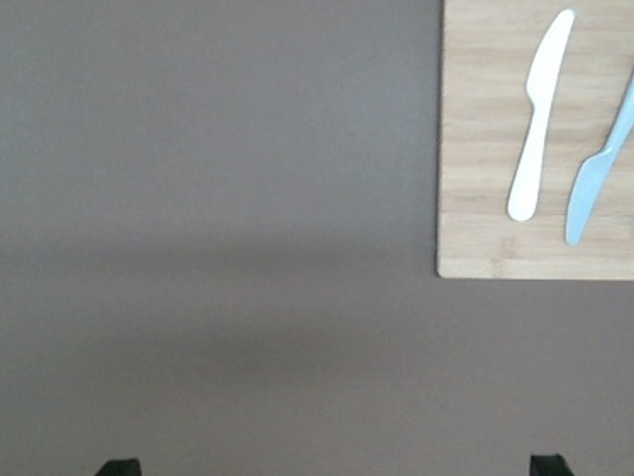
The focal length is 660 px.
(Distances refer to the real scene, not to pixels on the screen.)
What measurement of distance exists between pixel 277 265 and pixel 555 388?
26.3 cm

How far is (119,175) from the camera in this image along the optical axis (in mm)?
560

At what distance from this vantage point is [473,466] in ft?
1.855

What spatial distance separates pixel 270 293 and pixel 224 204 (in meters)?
0.084

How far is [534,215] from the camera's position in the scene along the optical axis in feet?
1.734

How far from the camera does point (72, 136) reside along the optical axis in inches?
22.02

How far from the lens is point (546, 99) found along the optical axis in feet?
1.692

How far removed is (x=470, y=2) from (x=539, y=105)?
101 millimetres

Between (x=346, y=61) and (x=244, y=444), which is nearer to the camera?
(x=346, y=61)

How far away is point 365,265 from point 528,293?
14.1cm

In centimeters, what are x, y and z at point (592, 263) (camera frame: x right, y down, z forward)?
(23.1, 2.1, 53.1)

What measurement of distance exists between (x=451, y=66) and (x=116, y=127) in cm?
28.0

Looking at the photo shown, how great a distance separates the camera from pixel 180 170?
0.556m

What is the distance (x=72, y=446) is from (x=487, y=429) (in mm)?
358

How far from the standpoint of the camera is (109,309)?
571 millimetres

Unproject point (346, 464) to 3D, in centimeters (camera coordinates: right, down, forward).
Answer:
(2.6, 19.7, 57.2)

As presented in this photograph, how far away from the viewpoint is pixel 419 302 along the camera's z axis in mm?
554

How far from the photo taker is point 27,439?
586 mm

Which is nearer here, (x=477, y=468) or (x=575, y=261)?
(x=575, y=261)

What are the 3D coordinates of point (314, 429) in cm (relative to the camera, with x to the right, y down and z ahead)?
(-0.1, 16.5, 57.1)
